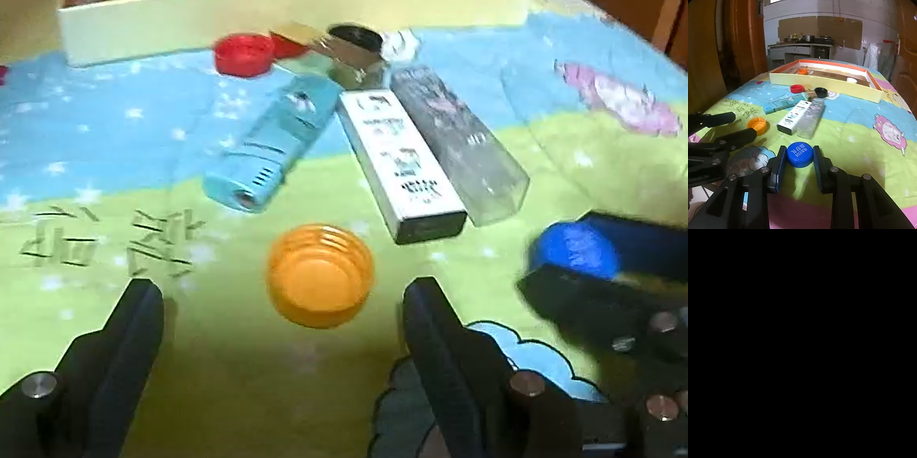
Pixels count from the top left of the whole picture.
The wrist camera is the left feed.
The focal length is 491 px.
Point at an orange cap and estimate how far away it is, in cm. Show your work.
Position in the image: (318, 274)
Edges: (266, 272), (375, 280)
Span in pixels = sqrt((375 - 266)^2 + (280 - 272)^2) = 109 px
Actual span ≈ 3.0 cm
Distance from the camera = focal length * actual span / span in pixels = 491 * 3.0 / 109 = 13.5 cm
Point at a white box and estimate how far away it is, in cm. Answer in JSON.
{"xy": [400, 167], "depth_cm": 16.8}
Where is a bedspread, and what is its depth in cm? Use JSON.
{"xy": [569, 113], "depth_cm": 21.9}
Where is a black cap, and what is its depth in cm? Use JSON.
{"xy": [355, 38], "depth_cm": 24.8}
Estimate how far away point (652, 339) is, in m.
0.087
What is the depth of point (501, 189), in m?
0.155
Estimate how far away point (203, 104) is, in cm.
21.2
